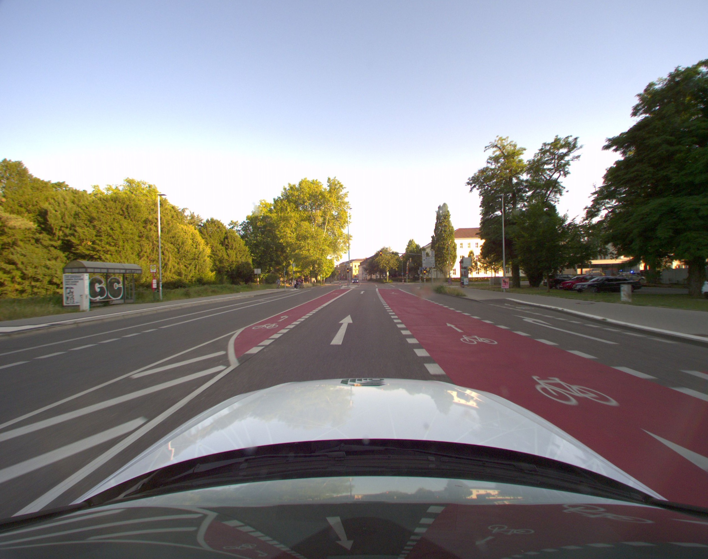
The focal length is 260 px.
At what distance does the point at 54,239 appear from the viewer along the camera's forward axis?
3711cm

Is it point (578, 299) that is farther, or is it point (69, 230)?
point (69, 230)

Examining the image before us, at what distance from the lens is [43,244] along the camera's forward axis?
37.4 m

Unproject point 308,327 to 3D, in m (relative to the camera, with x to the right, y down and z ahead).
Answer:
(-1.54, 1.49, 8.11)

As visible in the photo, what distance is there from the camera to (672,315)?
9.11 metres

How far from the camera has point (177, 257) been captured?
46.8m

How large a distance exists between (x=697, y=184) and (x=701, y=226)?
3.89m

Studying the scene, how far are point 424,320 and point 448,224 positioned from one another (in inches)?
2649

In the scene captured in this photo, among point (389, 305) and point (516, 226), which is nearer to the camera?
point (389, 305)

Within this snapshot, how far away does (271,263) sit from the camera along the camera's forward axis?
75043 mm

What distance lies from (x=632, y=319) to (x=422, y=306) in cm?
764

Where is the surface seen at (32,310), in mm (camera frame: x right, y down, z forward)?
(-16212, 1614, 13172)

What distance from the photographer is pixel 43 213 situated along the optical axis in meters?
37.2

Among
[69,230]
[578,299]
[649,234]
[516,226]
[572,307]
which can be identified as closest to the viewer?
[572,307]

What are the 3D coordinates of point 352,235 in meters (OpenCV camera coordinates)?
(-1.70, -11.24, 70.78)

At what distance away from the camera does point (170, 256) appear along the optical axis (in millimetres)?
44984

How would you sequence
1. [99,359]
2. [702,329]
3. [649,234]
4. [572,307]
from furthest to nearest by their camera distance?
[649,234] → [572,307] → [702,329] → [99,359]

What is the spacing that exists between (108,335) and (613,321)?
16.3m

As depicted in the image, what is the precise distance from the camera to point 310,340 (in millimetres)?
6481

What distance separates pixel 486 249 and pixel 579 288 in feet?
31.0

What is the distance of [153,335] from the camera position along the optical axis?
26.1 feet

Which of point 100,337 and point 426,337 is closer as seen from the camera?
point 426,337

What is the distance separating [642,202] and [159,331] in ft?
95.7
